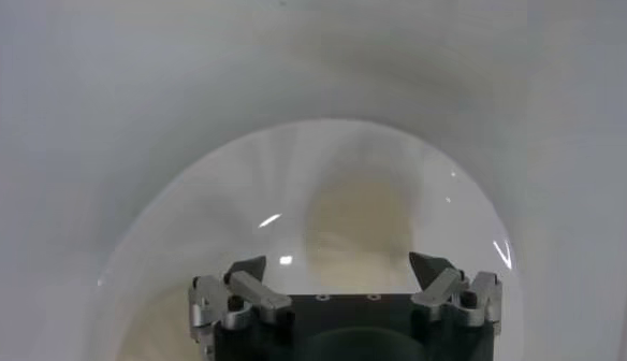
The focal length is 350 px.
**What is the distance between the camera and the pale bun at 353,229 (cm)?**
Looks like 26.2 cm.

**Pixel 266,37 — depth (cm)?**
That's 24.5 cm.

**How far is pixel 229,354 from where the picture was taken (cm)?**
The camera is 13.3 cm from pixel 229,354.

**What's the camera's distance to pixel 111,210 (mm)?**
Maybe 228 mm.

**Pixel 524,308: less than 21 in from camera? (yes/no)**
Yes

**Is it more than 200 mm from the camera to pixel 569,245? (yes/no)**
Yes

